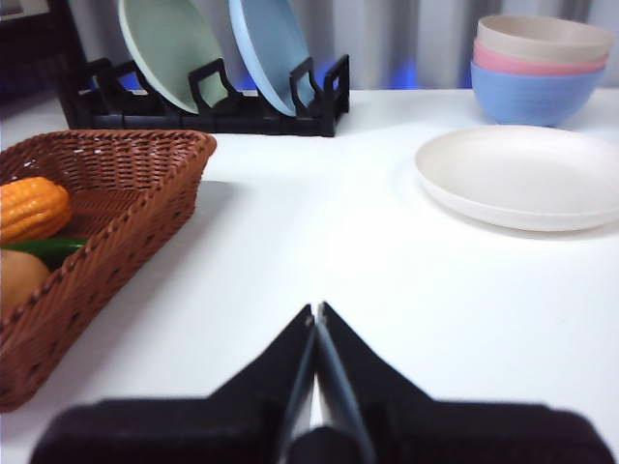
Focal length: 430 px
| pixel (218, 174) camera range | 49.4 centimetres |
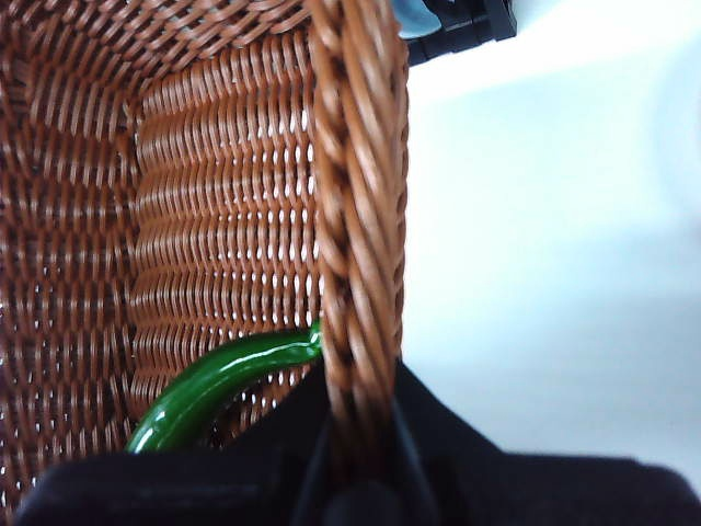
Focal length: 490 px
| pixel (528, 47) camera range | 37.9 centimetres |
